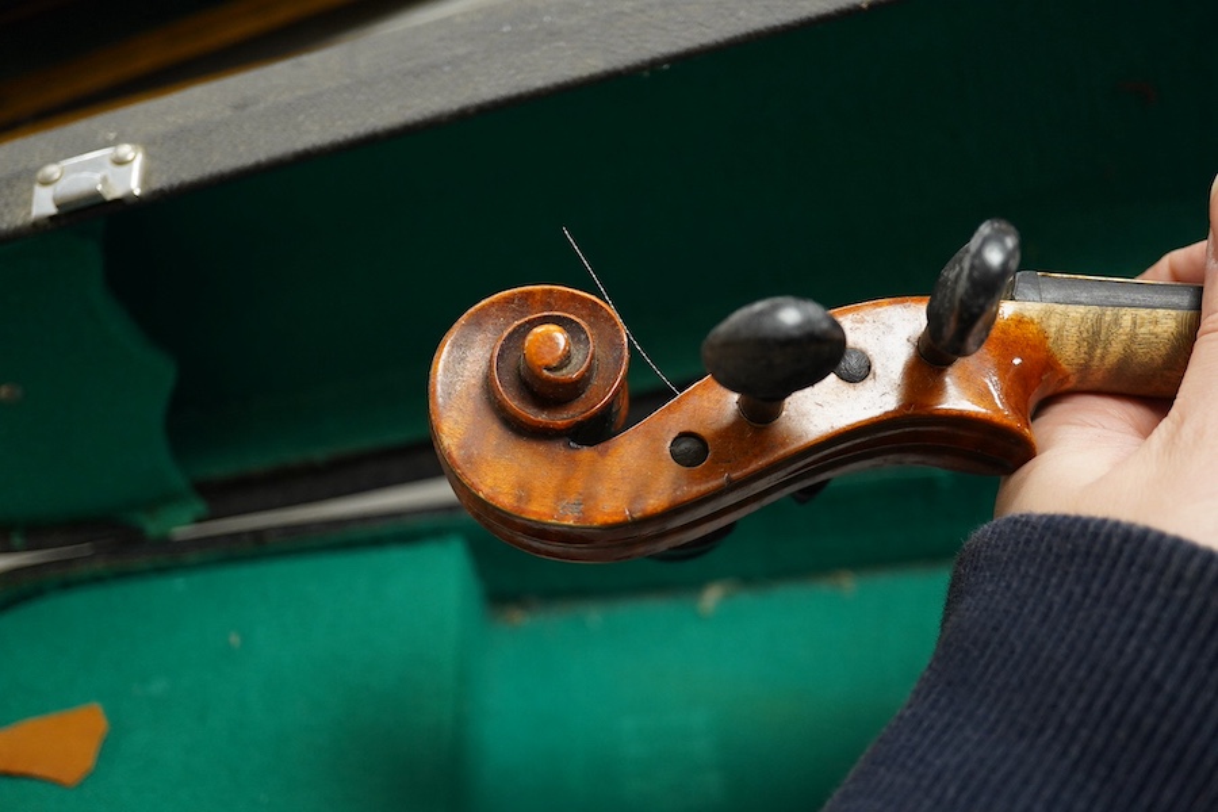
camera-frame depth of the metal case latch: About 0.32 m.
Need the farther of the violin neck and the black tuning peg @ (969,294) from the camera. The violin neck.
